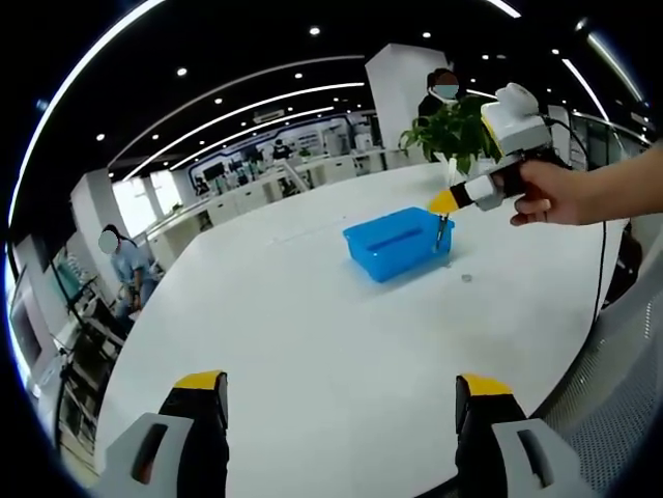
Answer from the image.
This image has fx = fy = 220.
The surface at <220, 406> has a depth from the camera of seven centimetres.
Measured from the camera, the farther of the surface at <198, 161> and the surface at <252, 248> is the surface at <198, 161>.
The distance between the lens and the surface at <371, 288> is thirty-two centimetres.
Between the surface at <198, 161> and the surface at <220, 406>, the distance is six hundred fifteen centimetres.
